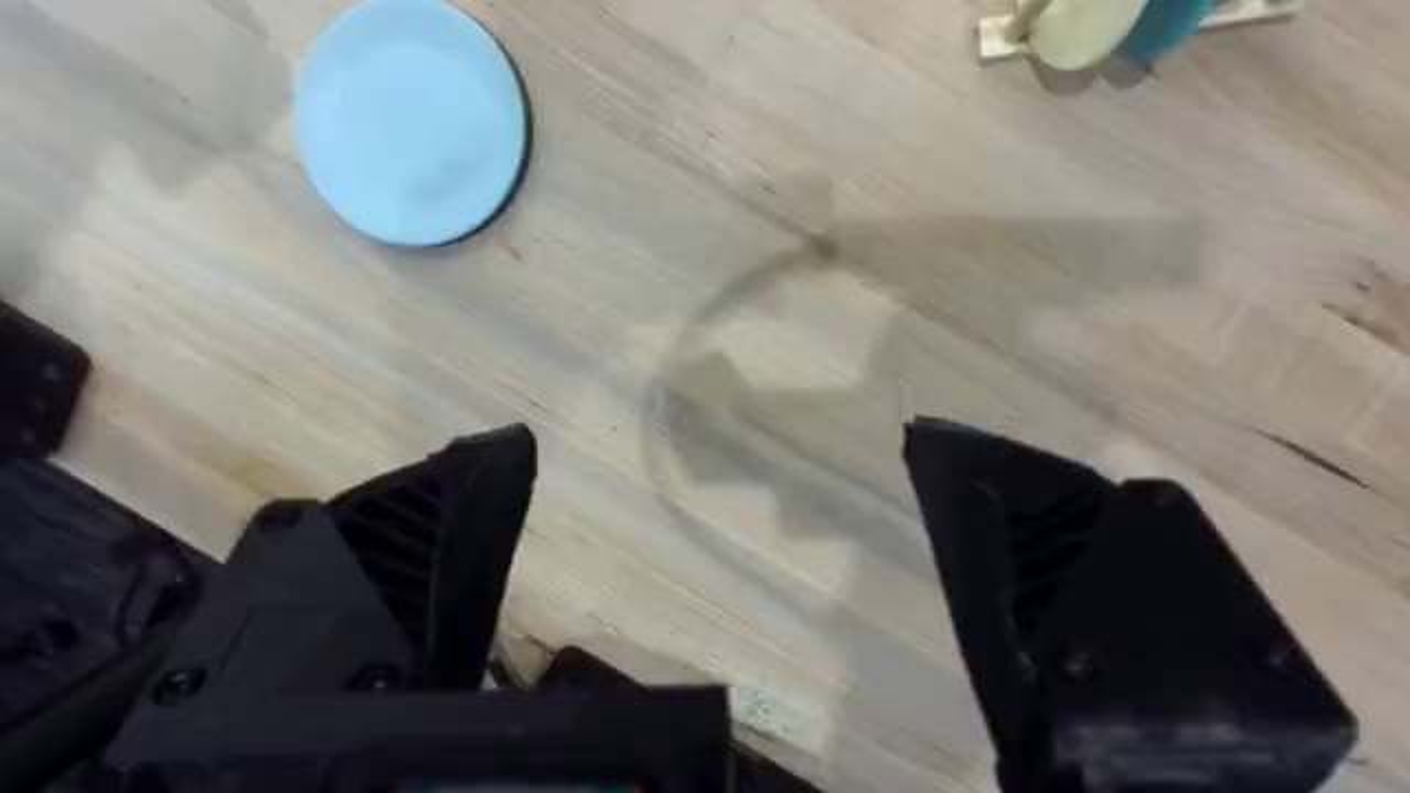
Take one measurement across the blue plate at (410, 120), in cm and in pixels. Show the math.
Actual size ≈ 12.0 cm
Opposite edges: (291, 123), (529, 123)
Size in the image = 529 - 291 = 238 px
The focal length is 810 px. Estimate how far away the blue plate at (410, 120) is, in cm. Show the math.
Depth = focal length * actual size / size in the image = 810 * 12.0 / 238 = 40.8 cm
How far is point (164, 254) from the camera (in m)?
0.42
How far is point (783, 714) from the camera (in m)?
0.43
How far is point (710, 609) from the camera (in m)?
0.42
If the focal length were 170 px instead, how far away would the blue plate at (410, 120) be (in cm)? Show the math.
Depth = focal length * actual size / size in the image = 170 * 12.0 / 238 = 8.6 cm
